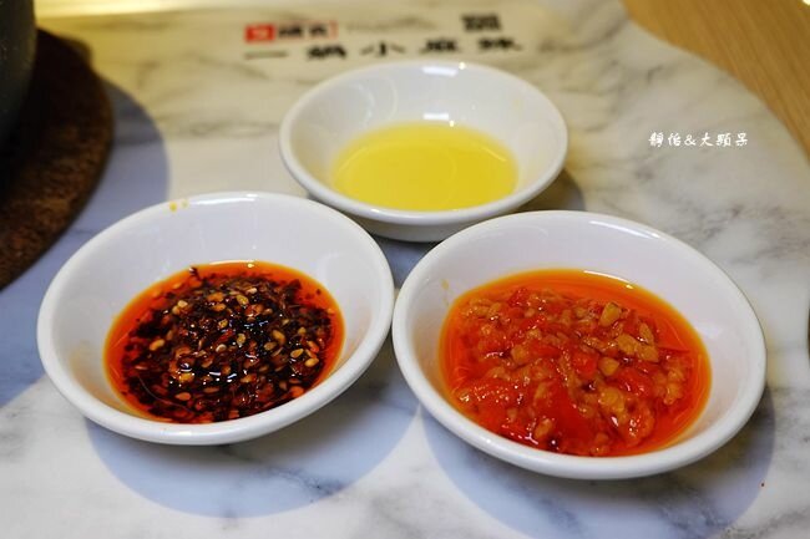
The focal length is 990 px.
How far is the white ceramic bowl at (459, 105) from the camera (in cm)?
34.7
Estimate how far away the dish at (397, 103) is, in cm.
34.7
